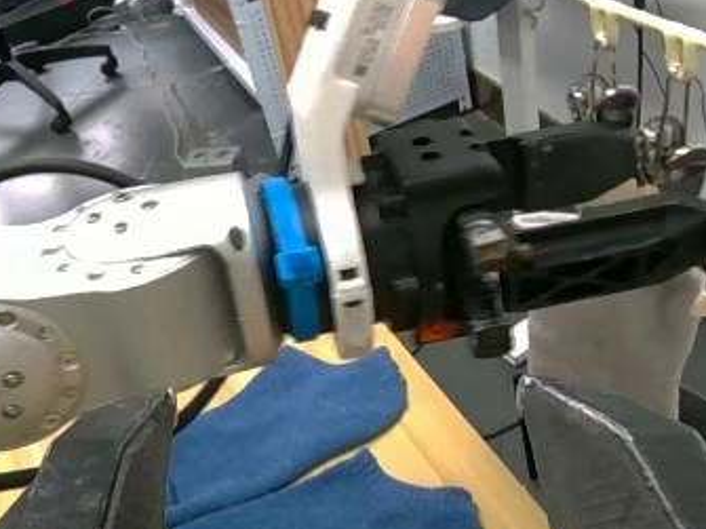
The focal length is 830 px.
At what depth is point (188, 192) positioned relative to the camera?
23.7 centimetres

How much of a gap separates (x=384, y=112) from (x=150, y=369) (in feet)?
0.316

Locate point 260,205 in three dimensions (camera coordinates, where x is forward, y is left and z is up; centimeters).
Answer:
(23.9, 2.7, 1.6)

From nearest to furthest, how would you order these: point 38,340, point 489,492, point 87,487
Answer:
point 87,487 < point 38,340 < point 489,492

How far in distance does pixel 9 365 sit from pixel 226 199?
74 millimetres

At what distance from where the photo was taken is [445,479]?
0.444m

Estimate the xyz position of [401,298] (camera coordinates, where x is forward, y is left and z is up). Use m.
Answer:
(0.236, -0.014, -0.010)

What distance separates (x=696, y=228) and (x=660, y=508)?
0.608 ft

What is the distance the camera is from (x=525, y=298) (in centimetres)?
23.6

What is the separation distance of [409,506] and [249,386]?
0.142m

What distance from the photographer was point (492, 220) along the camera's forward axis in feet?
0.767

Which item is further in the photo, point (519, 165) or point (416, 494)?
point (416, 494)

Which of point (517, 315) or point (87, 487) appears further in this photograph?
point (517, 315)

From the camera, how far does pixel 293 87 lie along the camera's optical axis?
0.769ft

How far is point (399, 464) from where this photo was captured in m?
0.457

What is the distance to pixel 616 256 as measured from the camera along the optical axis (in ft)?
0.764

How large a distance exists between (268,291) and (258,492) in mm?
255

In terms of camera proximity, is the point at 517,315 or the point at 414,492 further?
the point at 414,492

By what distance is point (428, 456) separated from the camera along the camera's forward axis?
45.9 centimetres

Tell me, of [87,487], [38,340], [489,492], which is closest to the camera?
[87,487]

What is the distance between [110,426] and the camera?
0.083m

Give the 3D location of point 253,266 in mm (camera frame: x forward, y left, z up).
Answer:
(223, 27, -1)
